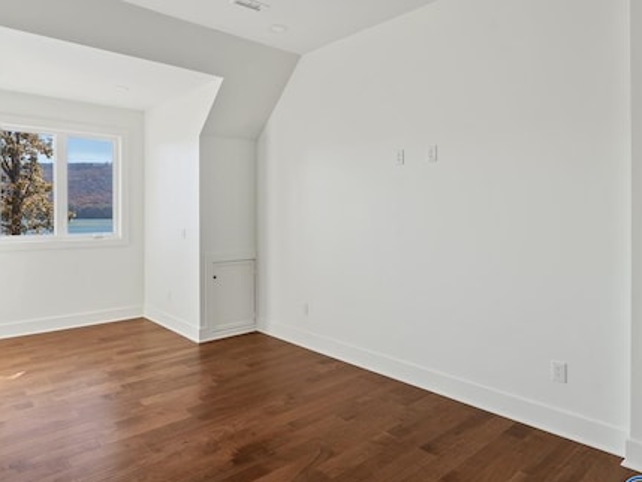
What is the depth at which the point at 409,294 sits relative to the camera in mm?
3838

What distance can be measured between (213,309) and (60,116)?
280 cm

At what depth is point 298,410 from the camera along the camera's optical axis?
3313 mm

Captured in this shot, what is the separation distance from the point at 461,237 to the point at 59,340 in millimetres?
4147

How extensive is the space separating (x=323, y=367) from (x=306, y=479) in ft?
5.57

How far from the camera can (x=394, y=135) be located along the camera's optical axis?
3862 mm

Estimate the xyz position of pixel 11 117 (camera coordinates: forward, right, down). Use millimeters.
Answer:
(4823, -3310, -1317)

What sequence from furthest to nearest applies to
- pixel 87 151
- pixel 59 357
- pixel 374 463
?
pixel 87 151 > pixel 59 357 > pixel 374 463

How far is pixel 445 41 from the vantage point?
11.3 feet

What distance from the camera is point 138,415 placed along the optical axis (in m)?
3.20

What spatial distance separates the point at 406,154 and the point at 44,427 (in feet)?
10.4

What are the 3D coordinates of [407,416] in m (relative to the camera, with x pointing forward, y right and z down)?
(3.25, 0.57, 1.16)

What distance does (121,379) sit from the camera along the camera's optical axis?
3.84m

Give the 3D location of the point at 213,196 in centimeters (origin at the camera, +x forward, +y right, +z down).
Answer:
(494, -115, -47)

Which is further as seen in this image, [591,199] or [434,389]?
[434,389]

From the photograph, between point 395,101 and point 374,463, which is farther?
point 395,101

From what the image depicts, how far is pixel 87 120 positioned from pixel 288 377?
3800mm

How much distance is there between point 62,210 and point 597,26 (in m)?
5.33

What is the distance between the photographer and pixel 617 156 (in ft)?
8.92

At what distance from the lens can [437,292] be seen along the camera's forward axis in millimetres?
3639

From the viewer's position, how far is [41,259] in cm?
513

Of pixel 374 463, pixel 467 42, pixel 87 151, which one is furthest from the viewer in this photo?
pixel 87 151

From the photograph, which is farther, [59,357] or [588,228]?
[59,357]
